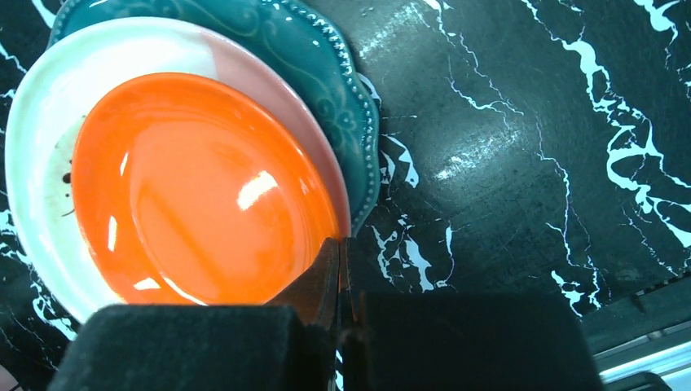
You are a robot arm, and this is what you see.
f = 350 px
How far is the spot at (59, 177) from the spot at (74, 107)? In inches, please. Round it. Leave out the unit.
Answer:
2
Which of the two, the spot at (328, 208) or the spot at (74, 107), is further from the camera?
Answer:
spot at (74, 107)
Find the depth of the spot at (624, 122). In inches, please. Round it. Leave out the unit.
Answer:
7
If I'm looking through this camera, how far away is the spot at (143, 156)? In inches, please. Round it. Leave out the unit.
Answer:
8
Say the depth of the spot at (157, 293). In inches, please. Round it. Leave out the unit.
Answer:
8
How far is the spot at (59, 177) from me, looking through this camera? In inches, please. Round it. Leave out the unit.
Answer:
8
